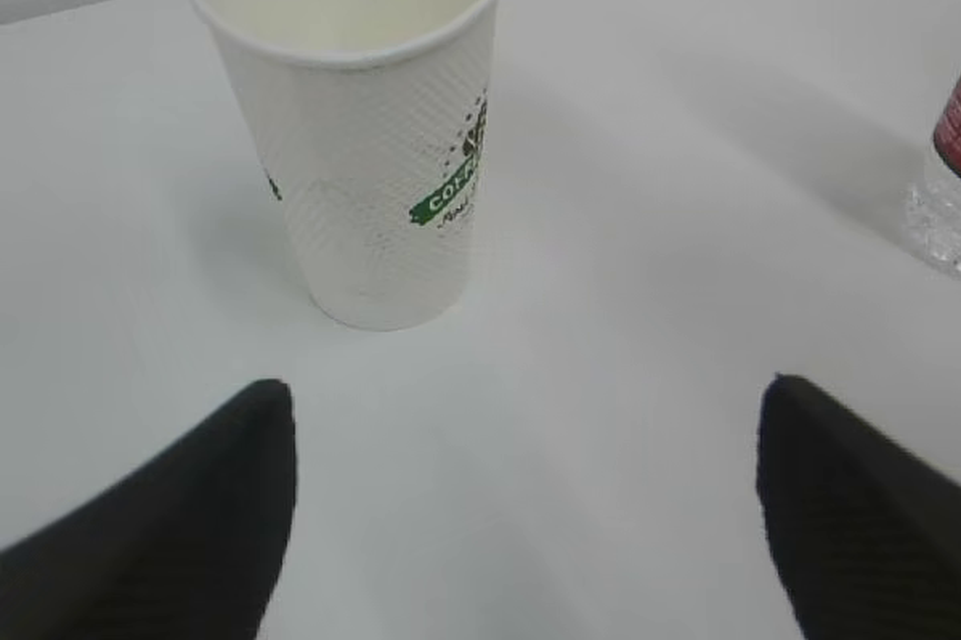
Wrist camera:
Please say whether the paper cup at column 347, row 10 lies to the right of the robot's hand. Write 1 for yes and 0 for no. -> 0
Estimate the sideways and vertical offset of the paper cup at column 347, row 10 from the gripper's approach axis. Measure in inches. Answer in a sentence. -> To line the gripper up with the paper cup at column 347, row 10 in its own frame, it should move 2.3 inches to the left and 2.0 inches up.
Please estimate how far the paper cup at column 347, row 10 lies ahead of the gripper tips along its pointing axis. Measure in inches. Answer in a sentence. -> The remaining forward travel before the fingers are even with the paper cup at column 347, row 10 is 6.4 inches.
